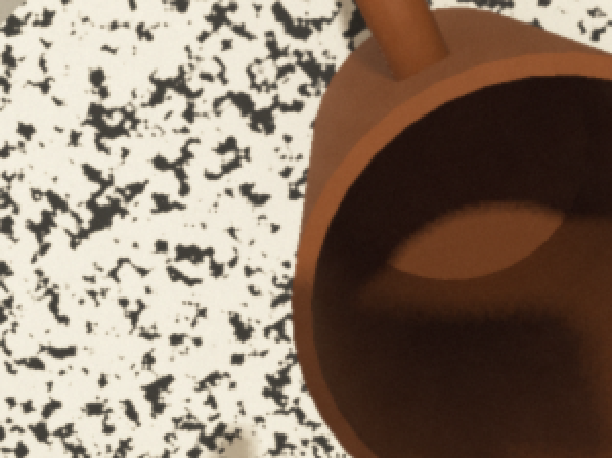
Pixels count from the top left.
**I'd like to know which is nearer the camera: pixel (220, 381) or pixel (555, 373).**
pixel (555, 373)

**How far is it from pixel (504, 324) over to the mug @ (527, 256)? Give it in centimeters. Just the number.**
3.6

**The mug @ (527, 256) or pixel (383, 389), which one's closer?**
pixel (383, 389)

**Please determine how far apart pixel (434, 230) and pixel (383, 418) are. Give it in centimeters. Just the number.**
9.4

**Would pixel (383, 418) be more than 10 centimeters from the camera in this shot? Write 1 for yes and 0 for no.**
1

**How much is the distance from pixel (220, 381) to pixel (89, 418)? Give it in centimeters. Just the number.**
4.0

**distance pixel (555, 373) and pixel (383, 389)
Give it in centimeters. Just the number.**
4.0

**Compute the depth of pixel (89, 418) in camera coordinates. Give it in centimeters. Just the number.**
26.5

